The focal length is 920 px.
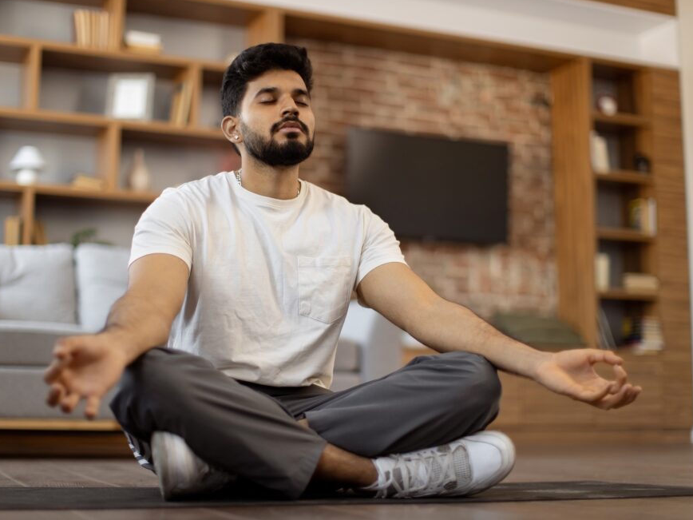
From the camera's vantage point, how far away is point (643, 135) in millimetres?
6400

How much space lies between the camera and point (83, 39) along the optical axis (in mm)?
4975

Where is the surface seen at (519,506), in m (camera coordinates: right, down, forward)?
(0.31, 0.44, 1.63)

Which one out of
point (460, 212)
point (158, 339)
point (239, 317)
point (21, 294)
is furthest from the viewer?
point (460, 212)

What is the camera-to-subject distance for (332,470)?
5.32 feet

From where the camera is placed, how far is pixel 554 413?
18.3 ft

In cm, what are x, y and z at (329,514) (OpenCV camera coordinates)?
(-3, 39, 142)

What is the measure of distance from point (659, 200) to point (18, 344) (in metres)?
4.46

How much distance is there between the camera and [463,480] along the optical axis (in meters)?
1.71

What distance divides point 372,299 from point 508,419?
12.0 ft

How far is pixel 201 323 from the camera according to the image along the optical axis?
1.82 meters

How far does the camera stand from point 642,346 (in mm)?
6057

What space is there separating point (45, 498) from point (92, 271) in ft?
8.60

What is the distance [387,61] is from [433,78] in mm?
336

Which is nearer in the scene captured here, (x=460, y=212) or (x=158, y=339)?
(x=158, y=339)

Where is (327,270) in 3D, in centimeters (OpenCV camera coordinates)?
(-4, 2, 193)

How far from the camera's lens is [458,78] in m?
6.20

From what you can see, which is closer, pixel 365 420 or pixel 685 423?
pixel 365 420

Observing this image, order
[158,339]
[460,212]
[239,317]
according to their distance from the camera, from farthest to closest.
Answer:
[460,212] > [239,317] > [158,339]

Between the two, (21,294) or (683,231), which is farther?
(683,231)

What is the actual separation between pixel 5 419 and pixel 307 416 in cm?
210

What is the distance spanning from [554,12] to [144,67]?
2.70 metres

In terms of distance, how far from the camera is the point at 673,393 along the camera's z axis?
604cm
